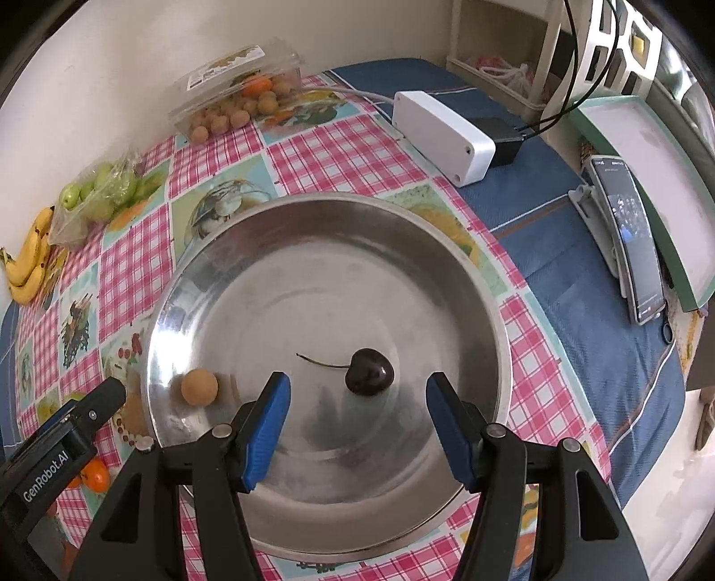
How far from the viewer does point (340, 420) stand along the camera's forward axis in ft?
0.52

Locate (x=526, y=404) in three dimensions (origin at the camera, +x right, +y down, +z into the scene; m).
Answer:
(0.114, 0.065, 0.150)

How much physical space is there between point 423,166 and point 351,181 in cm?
7.0

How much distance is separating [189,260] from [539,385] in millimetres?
261

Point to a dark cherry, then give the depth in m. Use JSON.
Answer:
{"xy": [370, 372], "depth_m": 0.148}

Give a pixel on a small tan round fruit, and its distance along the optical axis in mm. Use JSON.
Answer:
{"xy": [199, 387], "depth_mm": 151}

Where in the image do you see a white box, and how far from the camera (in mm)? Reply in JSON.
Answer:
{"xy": [443, 136], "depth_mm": 194}

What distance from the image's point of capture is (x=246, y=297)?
19.0 centimetres

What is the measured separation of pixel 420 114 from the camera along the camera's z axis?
20.0cm

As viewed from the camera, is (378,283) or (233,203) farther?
(233,203)

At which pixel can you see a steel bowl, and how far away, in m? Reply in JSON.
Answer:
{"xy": [469, 277], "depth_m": 0.149}

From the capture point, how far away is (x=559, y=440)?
136 millimetres

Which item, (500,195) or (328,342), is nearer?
(328,342)

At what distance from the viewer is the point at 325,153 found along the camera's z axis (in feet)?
0.78

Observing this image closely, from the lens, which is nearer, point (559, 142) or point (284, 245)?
point (284, 245)

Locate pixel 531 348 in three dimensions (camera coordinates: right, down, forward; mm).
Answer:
(122, 29, 162)

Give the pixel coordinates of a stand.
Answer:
(599, 228)

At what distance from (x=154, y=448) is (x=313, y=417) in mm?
112

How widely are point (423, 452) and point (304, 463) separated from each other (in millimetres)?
74

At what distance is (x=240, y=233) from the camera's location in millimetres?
180

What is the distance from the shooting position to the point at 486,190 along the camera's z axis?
0.21 m

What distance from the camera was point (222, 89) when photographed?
0.672ft
